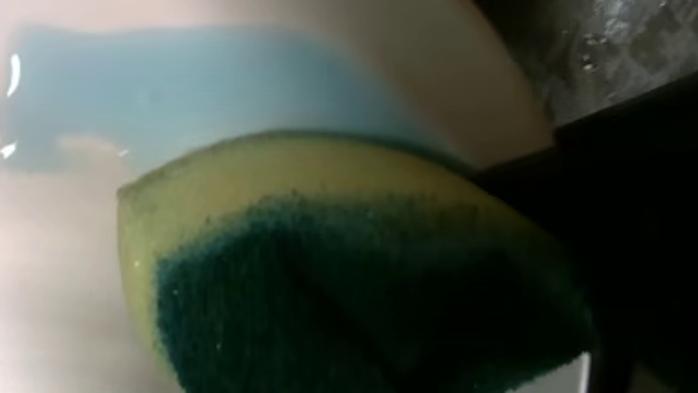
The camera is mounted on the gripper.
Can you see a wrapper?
no
